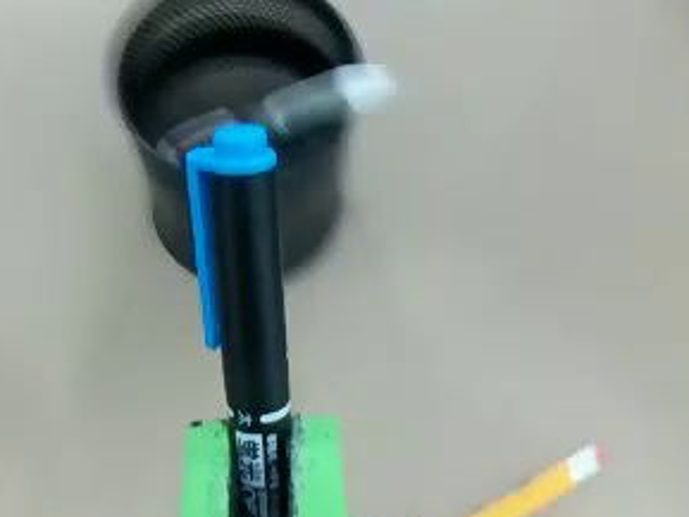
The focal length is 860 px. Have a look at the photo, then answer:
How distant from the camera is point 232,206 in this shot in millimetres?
106

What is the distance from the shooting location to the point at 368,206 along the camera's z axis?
36.7cm

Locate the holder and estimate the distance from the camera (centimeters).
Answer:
[315, 191], 29.8 centimeters

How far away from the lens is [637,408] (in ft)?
1.135

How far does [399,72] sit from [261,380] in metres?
0.293

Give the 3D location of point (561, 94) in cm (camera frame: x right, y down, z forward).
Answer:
(10.3, -7.7, 39.6)

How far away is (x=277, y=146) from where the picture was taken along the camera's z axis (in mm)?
273

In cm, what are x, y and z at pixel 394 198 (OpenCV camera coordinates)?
(2.2, -2.5, 36.9)

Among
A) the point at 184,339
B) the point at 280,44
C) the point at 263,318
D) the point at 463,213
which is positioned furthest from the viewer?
the point at 463,213

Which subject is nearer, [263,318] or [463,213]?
[263,318]

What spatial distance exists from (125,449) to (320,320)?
93mm

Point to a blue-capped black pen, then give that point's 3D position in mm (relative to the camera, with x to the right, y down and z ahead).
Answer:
[246, 334], at (-13, 10, 116)

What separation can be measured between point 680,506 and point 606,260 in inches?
4.31

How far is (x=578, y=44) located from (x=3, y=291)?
290 millimetres

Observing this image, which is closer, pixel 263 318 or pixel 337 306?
pixel 263 318

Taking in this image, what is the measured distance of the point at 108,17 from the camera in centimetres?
39.0

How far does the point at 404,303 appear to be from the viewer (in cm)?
35.3

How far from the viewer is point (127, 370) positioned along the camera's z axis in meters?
0.333

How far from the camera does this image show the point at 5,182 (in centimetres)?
35.6
